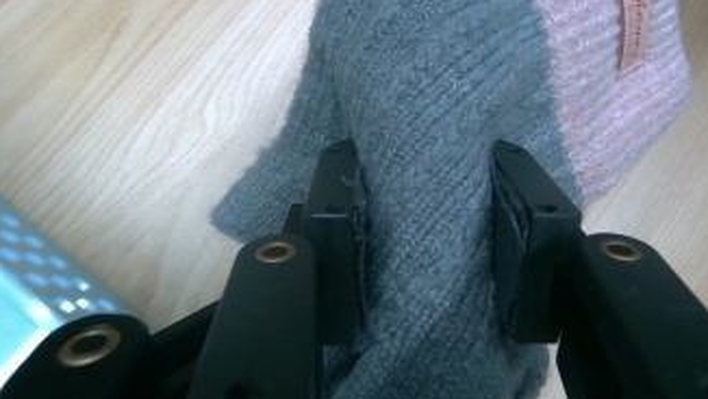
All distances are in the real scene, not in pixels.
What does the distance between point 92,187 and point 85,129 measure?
0.032 meters

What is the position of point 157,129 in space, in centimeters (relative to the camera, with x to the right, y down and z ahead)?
(-10.2, -3.7, 25.3)

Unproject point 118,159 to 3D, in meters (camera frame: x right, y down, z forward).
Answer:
(-0.120, -0.021, 0.250)

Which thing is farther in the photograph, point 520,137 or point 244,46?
point 244,46

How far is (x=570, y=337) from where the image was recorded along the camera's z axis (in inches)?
2.86

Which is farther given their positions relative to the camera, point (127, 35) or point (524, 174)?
point (127, 35)

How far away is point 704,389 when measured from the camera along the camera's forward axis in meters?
0.048

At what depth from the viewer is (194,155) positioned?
25.0 cm

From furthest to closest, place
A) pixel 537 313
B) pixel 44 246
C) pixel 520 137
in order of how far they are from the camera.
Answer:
pixel 44 246 → pixel 520 137 → pixel 537 313

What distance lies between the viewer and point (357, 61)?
0.098 metres

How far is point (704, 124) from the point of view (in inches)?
9.86

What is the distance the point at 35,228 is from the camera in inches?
9.48

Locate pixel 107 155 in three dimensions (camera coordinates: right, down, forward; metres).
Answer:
(-0.126, -0.023, 0.251)

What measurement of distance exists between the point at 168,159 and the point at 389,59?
187 mm

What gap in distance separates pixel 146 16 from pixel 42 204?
11.4cm

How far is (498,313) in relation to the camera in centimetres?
9.0

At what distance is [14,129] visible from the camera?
0.834 ft

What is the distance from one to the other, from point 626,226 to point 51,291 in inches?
10.72

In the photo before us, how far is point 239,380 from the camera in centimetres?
5.3

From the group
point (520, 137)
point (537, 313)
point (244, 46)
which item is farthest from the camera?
point (244, 46)

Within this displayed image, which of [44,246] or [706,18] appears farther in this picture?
[706,18]

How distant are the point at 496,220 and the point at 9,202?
9.92 inches

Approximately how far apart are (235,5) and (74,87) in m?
0.096
